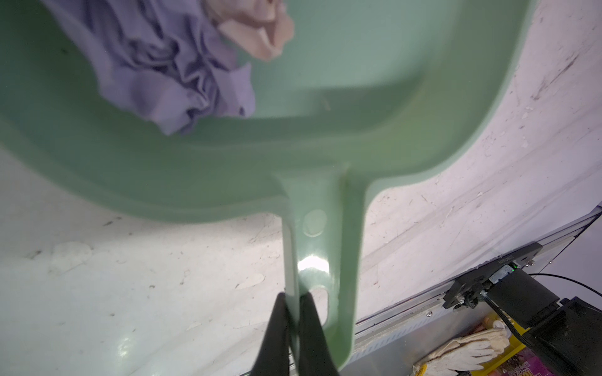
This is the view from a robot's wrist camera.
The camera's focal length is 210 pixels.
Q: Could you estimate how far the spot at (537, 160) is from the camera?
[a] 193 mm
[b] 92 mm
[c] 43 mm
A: [a]
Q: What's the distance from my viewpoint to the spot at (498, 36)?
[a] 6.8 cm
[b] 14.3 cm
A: [a]
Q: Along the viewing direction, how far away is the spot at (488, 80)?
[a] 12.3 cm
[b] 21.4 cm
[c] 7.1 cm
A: [c]
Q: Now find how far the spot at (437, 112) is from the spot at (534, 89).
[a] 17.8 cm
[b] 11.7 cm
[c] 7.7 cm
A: [b]
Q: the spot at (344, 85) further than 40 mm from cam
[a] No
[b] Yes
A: [b]
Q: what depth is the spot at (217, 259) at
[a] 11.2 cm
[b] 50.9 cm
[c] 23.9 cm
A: [a]
